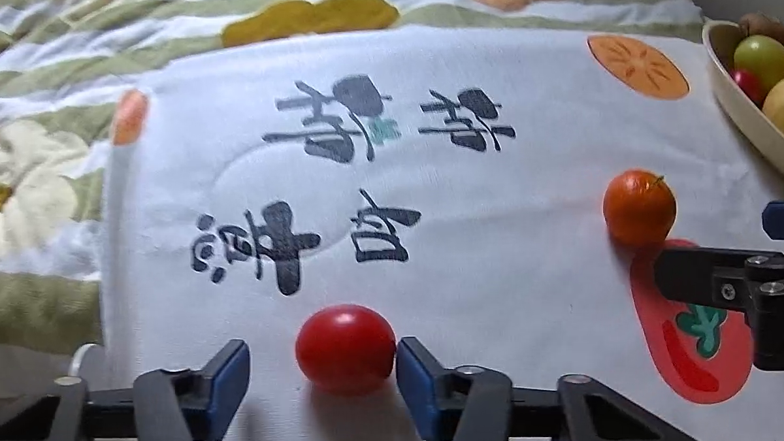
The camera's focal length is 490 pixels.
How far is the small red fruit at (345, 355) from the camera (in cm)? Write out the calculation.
Physical span ≈ 3.0 cm
Edges: (345, 304), (345, 394)
Span in the image = 394 - 304 = 90 px
Depth = focal length * physical span / span in the image = 490 * 3.0 / 90 = 16.3 cm
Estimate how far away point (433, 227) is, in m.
0.207
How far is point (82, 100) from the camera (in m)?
0.595
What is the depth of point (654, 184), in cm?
18.1
